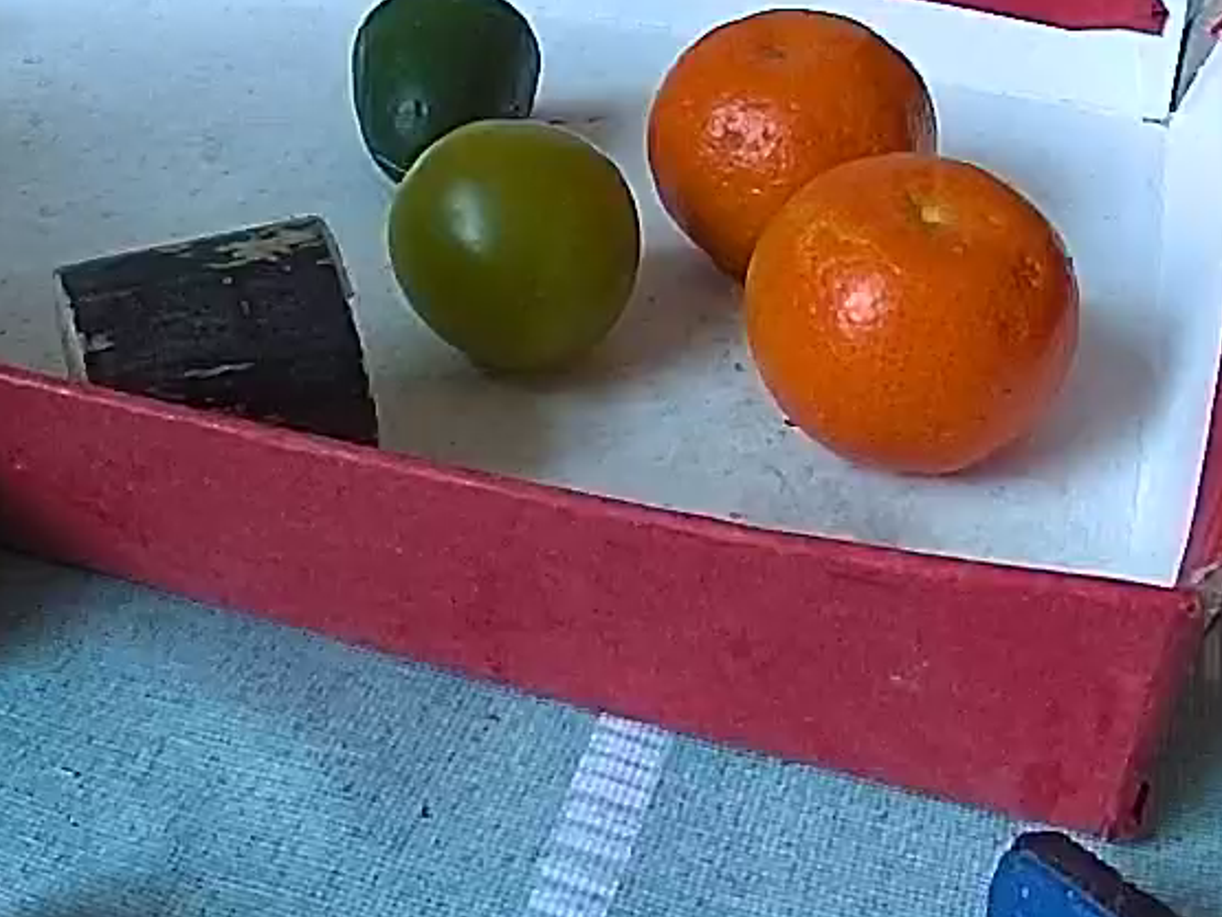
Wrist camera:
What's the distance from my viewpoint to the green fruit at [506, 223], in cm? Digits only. 22.0
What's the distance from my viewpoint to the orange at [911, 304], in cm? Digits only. 19.9
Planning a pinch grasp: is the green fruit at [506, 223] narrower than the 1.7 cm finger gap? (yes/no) No.
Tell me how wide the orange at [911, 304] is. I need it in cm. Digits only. 4.3
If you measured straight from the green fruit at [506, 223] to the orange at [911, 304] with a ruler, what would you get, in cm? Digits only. 5.6
